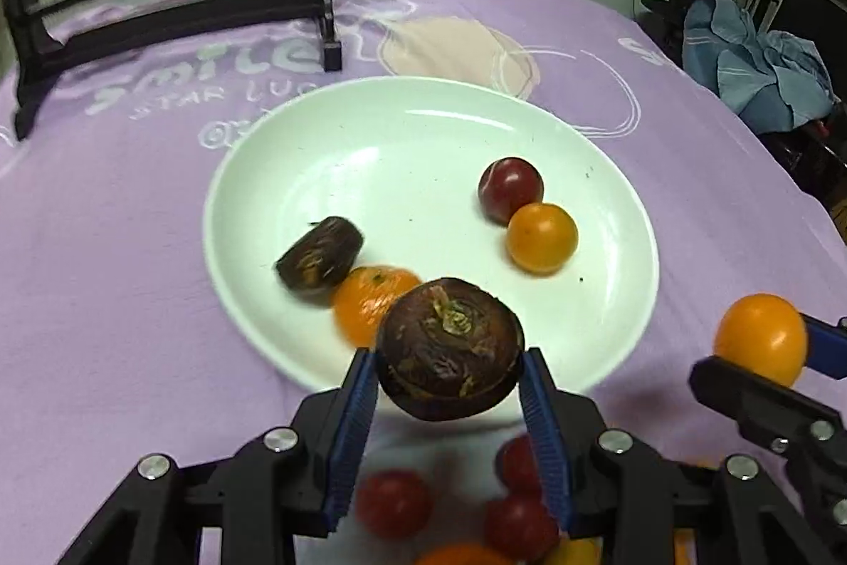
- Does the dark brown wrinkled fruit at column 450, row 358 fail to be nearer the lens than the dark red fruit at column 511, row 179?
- no
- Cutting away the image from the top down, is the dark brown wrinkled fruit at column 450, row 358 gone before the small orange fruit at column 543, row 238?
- no
